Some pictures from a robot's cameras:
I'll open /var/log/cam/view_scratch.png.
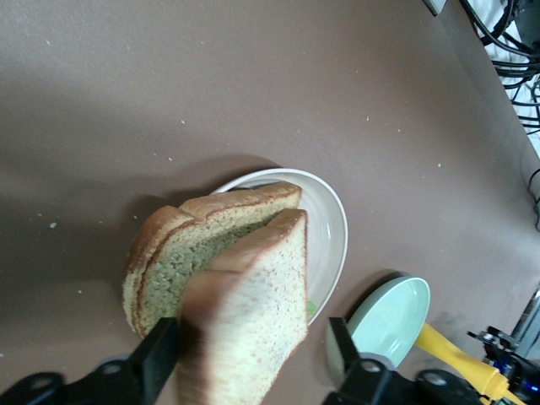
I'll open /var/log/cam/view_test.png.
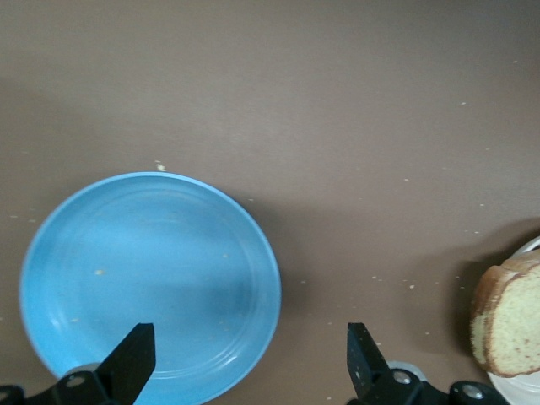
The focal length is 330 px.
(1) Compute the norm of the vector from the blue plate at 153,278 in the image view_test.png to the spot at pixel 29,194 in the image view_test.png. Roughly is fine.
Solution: 120 millimeters
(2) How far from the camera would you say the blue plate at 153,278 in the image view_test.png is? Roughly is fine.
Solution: 275 millimeters
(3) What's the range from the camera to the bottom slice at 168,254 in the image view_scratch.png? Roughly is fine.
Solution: 189 millimeters
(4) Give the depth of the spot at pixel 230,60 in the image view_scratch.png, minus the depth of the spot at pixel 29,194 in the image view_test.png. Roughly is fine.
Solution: -38 millimeters
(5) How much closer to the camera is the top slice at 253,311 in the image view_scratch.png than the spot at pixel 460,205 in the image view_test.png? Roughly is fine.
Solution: 144 millimeters
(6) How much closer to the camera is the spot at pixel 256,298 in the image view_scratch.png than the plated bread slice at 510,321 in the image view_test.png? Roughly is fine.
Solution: 109 millimeters
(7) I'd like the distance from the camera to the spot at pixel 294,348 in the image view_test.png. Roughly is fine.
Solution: 303 millimeters
